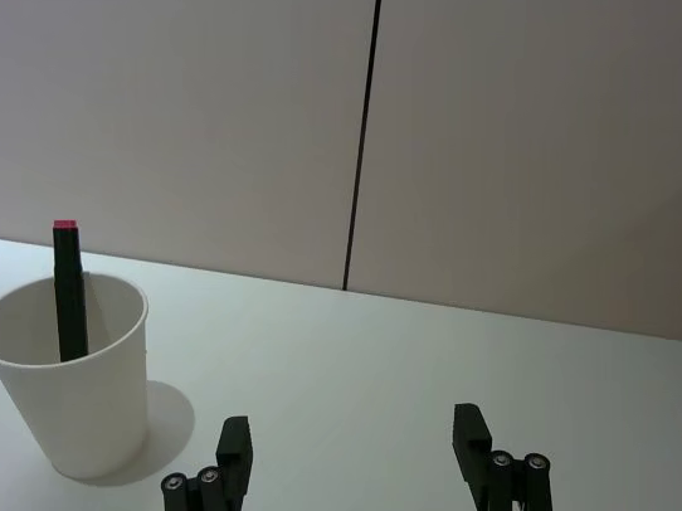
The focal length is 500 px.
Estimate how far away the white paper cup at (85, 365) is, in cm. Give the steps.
Physical size ~ 8.0 cm
Opposite edges: (19, 409), (144, 327)
Size in pixels = sqrt((144 - 19)**2 + (409 - 327)**2) = 149 px
Depth = focal length * physical size / size in pixels = 500 * 8.0 / 149 = 26.8 cm
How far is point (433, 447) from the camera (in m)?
0.376
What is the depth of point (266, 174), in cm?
46.5
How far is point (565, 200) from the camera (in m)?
0.435
